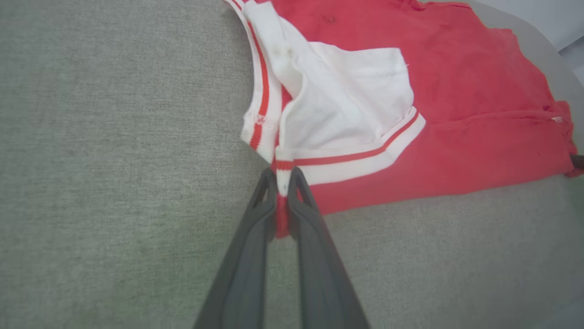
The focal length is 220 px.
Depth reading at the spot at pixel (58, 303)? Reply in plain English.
The camera is 102 mm from the spot at pixel (58, 303).

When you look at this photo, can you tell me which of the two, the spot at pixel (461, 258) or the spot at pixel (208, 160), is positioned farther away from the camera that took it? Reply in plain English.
The spot at pixel (461, 258) is deeper.

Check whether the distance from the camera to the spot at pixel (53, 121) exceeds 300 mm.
Nope.

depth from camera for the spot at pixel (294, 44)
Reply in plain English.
Approximately 133 mm.

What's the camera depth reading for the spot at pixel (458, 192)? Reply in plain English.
Approximately 192 mm.

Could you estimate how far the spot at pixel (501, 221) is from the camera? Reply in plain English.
Close to 197 mm.

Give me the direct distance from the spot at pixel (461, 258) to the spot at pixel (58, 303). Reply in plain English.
Around 264 mm.

